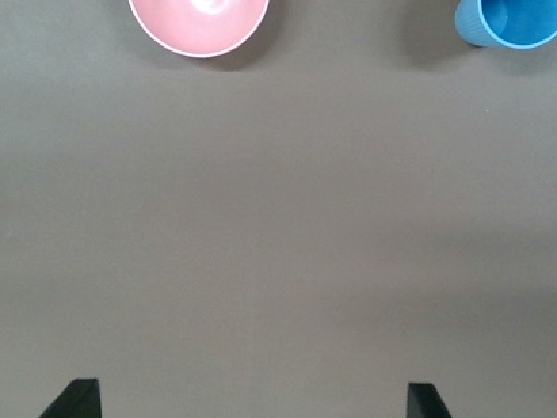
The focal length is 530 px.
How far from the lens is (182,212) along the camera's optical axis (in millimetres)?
585

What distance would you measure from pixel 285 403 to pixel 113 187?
0.32 m

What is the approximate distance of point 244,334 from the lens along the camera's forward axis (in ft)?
2.01

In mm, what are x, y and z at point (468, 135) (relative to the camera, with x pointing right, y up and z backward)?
(207, 81, -563)

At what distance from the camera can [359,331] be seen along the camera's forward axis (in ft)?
2.00

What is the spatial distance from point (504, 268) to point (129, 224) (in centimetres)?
42.7

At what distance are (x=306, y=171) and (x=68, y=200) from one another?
26.6 cm

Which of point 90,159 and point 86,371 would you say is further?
point 86,371

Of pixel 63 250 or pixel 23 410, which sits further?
pixel 23 410

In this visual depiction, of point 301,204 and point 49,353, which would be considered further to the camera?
point 49,353

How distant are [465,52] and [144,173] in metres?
0.37

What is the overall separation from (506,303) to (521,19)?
1.020 feet

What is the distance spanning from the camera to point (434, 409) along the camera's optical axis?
0.13 metres

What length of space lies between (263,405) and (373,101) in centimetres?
37.6

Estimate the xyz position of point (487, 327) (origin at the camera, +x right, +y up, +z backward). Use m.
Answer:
(0.243, -0.138, -0.604)

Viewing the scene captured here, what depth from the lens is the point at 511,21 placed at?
0.53 meters

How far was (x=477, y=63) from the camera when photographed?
549mm

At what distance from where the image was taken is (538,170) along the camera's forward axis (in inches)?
22.41

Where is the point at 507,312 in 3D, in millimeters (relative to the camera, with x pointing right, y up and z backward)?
(266, -120, -601)

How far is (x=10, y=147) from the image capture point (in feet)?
1.89

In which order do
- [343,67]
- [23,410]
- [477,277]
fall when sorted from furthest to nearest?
[23,410], [477,277], [343,67]

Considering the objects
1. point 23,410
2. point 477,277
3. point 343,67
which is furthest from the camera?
point 23,410

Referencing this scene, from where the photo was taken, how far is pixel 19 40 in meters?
0.55
